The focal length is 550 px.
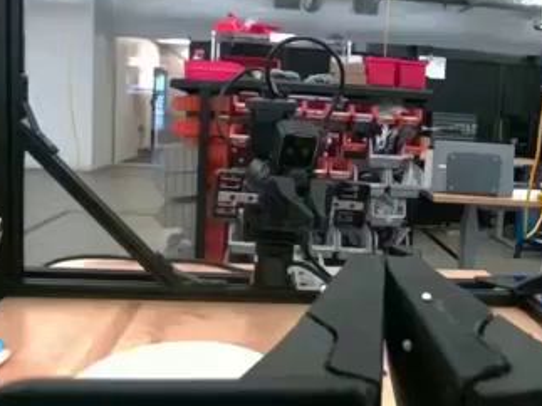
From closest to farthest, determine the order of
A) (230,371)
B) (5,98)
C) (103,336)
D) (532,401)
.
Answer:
(532,401)
(230,371)
(103,336)
(5,98)

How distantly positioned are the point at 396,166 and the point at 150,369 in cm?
189.2

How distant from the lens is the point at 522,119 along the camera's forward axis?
411.0 cm

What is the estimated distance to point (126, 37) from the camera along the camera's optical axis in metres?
5.143

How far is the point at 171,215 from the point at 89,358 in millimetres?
2288

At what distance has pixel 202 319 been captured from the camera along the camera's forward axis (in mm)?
720

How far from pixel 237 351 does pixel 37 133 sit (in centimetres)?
41.2

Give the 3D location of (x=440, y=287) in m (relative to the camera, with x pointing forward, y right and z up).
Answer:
(0.080, 0.026, -0.013)

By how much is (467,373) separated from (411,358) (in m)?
0.022

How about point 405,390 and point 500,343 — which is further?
point 405,390

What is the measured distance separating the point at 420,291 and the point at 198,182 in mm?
2605

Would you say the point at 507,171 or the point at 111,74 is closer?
the point at 507,171

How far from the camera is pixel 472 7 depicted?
488.8 centimetres

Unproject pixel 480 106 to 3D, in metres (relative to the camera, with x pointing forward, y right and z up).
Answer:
(4.126, 1.667, 0.766)

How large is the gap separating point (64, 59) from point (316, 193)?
16.604 ft

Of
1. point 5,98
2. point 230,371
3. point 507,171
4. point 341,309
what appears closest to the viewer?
point 341,309

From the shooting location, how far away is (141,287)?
0.790m

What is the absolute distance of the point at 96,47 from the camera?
510.3cm

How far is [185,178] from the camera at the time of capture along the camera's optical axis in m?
2.790

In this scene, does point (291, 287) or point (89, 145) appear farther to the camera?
point (89, 145)

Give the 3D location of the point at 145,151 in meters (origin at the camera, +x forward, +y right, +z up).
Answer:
(5.208, -1.162, 0.487)

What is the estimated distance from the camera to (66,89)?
16.825 ft

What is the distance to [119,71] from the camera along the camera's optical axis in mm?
5149
